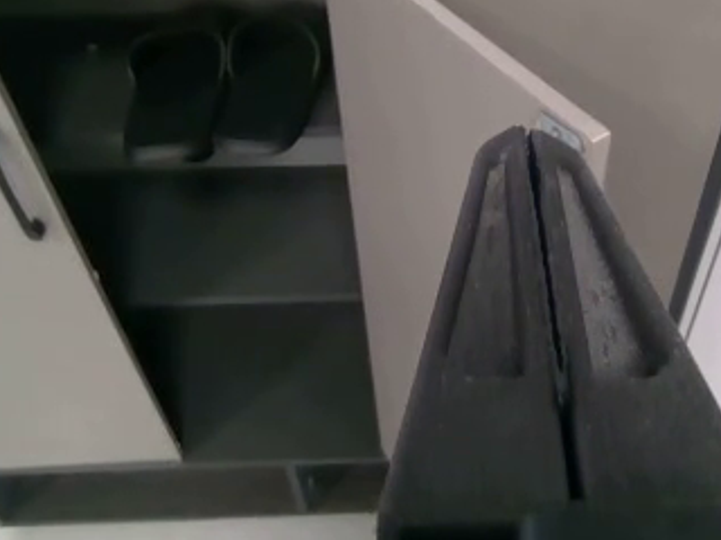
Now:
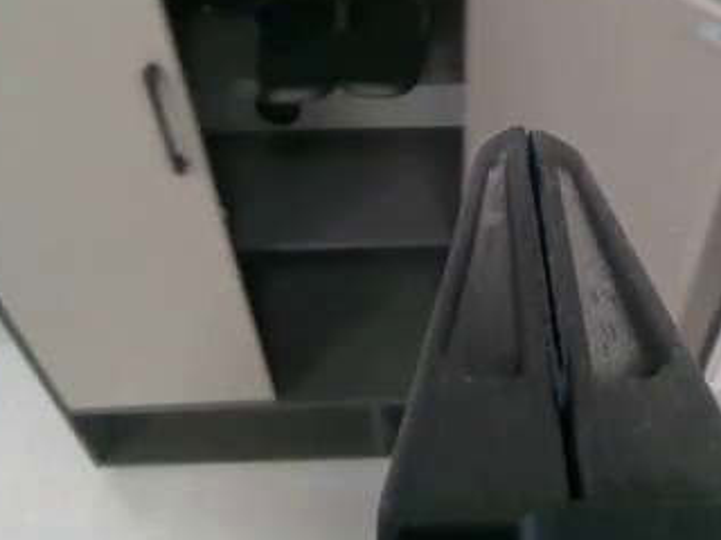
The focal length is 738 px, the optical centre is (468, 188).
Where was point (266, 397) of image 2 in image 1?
[172, 457]
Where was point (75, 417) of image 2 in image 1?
out of view
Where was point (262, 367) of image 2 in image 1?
[164, 428]
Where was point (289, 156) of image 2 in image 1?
[200, 198]
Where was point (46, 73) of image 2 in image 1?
out of view
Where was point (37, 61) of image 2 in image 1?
out of view
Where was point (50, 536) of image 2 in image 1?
out of view
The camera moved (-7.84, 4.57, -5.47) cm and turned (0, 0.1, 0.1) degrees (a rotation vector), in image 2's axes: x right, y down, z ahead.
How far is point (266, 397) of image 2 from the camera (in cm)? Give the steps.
Same point in image 1: (172, 457)
Lens distortion: small
With the camera's turn undone = (172, 457) rotated by (0, -0.1, -0.1) degrees = (171, 458)
Parallax in x = 171 − 266 = -95 px
Pixels from centre = 171 − 468 = -297 px
Depth = (focal length × move right − pixels from centre × move ahead) / parallax = (738 × (-7.84) − (-297) × (-5.47)) / (-95) = (-5785.92 − 1624.59) / (-95) = -7410.51 / (-95) = 78.0 cm
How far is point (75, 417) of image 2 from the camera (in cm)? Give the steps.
Same point in image 1: out of view, so can't triangulate
Estimated depth ≈ 76.7 cm
